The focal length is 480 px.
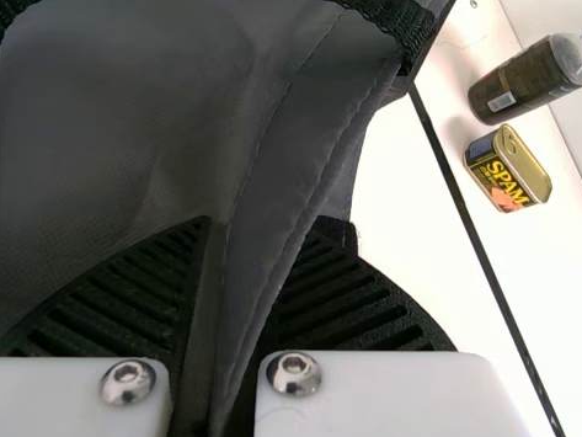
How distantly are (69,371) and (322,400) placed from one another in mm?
38

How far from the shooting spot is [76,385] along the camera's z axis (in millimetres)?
69

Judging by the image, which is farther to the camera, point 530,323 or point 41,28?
point 530,323

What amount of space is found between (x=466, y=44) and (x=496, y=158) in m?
0.20

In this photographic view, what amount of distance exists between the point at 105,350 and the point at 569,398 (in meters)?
0.60

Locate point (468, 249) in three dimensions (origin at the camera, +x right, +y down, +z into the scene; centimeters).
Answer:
(18.8, 3.2, 52.0)

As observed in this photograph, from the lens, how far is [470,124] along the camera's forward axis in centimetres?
58.8

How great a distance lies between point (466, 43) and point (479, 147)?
0.18 meters

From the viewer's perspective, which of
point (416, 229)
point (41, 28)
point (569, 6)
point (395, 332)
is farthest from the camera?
point (569, 6)

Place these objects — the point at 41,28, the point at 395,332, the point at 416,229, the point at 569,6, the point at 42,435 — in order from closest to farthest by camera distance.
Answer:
1. the point at 42,435
2. the point at 395,332
3. the point at 41,28
4. the point at 416,229
5. the point at 569,6

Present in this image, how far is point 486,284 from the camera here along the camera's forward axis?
1.717ft

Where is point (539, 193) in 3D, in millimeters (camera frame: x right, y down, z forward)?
(280, -28, 547)

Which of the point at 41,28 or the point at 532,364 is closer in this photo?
the point at 41,28

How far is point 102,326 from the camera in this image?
85mm

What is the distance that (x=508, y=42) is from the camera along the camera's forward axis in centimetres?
70.3

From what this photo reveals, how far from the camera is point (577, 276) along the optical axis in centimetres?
62.9

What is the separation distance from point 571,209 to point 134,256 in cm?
69.8

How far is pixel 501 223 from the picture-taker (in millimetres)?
568

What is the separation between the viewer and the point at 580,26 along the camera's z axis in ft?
2.16

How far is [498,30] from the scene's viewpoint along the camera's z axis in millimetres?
697

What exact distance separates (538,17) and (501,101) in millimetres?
230

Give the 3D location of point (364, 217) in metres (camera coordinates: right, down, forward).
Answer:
(0.068, -0.002, 0.451)

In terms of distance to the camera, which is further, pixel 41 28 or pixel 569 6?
pixel 569 6
